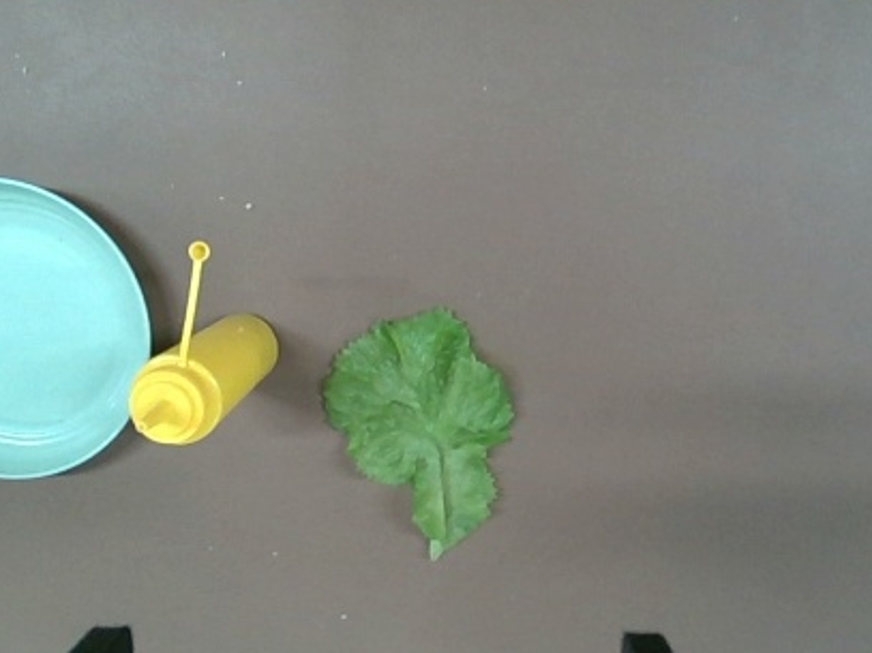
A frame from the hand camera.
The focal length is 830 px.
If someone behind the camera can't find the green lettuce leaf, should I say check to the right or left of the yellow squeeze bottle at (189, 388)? right
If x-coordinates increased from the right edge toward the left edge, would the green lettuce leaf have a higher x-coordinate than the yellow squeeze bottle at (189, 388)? no
